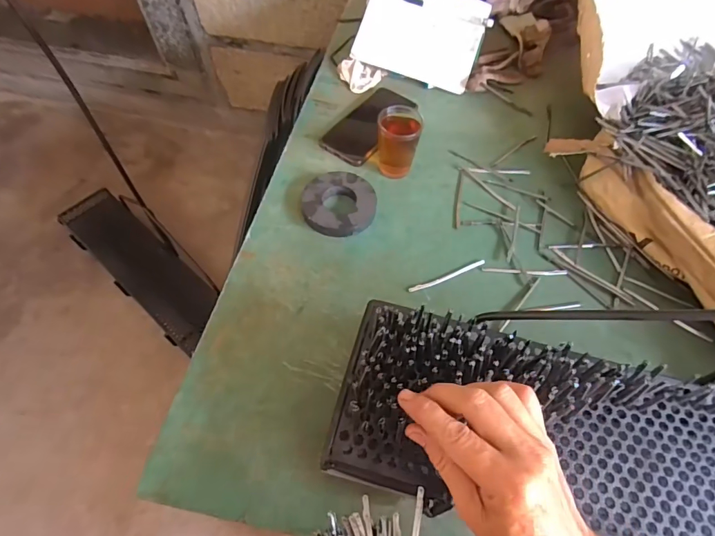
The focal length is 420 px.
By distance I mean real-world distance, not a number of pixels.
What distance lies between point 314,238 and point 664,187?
42.4 centimetres

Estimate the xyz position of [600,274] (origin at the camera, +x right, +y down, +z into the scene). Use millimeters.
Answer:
(305, 8, 516)

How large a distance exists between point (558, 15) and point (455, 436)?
873 millimetres

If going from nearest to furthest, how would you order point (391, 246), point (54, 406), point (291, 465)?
point (291, 465)
point (391, 246)
point (54, 406)

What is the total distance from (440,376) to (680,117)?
504 millimetres

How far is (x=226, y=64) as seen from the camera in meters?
1.293

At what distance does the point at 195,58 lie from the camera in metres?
1.305

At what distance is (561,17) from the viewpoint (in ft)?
2.609

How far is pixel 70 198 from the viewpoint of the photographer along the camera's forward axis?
4.587 ft

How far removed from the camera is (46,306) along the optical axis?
1138mm

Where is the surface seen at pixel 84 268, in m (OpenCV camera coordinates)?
(-0.739, 0.001, 1.173)

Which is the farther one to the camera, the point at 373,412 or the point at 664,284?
the point at 664,284

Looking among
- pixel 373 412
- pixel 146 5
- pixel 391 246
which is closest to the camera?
pixel 373 412

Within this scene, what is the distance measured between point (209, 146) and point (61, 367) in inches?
32.12

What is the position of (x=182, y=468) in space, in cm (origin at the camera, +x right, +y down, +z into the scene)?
(-15.9, 18.3, 39.0)

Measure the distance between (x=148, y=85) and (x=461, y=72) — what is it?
118.2 centimetres

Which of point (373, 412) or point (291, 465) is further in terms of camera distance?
point (291, 465)

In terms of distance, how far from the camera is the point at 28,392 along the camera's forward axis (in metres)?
1.040

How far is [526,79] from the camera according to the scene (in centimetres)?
71.8

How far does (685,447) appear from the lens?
33.4 cm

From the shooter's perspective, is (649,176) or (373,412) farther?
(649,176)

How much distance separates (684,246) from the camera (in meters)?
0.466

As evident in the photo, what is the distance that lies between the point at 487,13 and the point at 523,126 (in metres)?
0.225
